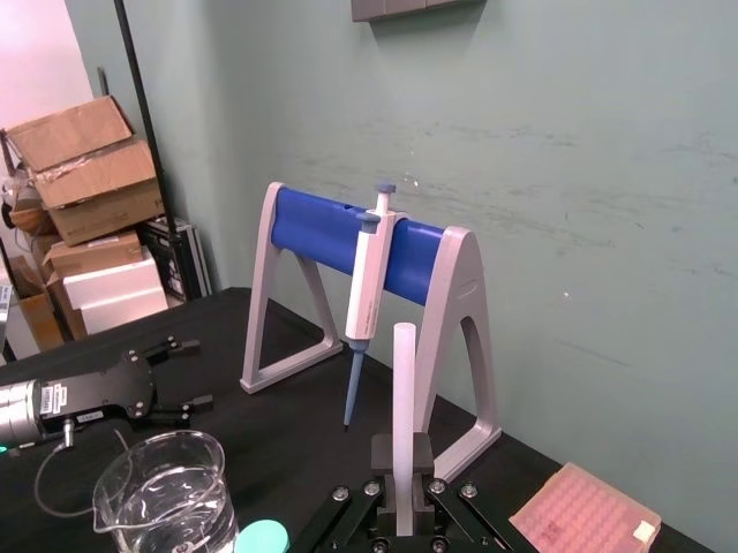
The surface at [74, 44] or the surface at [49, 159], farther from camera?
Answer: the surface at [74, 44]
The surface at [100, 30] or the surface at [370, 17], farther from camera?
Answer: the surface at [100, 30]
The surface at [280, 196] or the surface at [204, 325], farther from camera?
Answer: the surface at [204, 325]
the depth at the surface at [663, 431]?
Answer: 67.2 centimeters
